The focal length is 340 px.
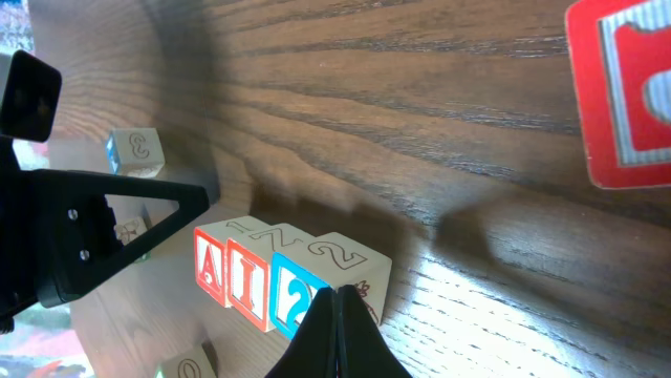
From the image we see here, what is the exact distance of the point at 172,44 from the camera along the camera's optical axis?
0.725ft

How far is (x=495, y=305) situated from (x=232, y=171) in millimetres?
143

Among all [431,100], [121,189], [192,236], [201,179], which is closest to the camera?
[431,100]

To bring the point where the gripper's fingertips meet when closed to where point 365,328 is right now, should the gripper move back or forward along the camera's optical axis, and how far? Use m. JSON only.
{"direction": "back", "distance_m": 0.024}

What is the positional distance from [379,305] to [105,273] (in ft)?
0.474

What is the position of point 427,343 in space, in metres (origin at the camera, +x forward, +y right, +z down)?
(0.113, 0.032, 0.052)

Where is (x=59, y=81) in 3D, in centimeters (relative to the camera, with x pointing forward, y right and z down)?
(19.5, -15.8, -6.1)

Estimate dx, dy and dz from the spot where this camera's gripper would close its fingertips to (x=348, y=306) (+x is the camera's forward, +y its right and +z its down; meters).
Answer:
(-0.015, 0.004, -0.007)

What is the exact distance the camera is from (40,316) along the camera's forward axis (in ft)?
3.053

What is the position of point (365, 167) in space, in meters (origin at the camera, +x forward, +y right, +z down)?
(0.122, 0.012, -0.007)

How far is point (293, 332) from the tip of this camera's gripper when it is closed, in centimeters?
2.4

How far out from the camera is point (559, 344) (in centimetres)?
8.5

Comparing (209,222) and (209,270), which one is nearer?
(209,270)

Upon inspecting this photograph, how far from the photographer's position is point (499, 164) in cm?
9.0

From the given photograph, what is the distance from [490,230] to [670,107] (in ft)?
0.175

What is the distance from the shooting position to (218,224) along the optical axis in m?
0.160

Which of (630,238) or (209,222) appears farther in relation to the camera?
(209,222)

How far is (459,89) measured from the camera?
95 millimetres

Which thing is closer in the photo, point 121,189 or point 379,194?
point 379,194

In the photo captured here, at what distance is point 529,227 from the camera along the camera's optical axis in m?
0.087

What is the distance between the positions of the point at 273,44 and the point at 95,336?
0.652m

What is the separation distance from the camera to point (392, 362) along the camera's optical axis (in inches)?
2.32

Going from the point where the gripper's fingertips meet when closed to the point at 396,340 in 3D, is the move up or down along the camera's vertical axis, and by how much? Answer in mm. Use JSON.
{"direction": "down", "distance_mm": 20}

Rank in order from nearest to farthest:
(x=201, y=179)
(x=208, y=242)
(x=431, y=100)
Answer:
1. (x=431, y=100)
2. (x=208, y=242)
3. (x=201, y=179)

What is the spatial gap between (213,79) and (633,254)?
19.1 centimetres

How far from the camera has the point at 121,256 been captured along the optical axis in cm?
17.9
